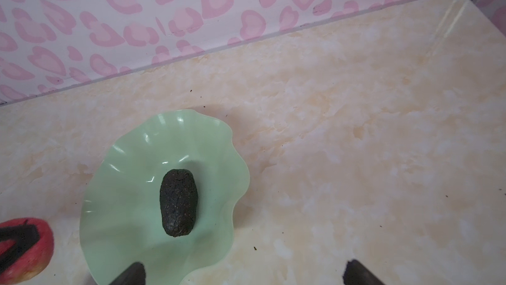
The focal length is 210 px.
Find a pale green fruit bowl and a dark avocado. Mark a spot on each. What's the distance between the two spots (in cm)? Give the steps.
Pale green fruit bowl: at (181, 139), depth ≈ 32.5 cm
Dark avocado: at (177, 187), depth ≈ 27.3 cm
Gap in the image plane ≈ 6.2 cm
Depth gap = 32.5 - 27.3 = 5.2 cm
Straight-line distance = √(gap in the image plane² + depth gap²) = √(6.2² + 5.2²) = 8.1 cm
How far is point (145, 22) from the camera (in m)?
0.44
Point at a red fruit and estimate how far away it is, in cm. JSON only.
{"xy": [31, 264], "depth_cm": 18.6}
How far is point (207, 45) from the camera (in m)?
0.49
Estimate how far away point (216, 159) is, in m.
0.30
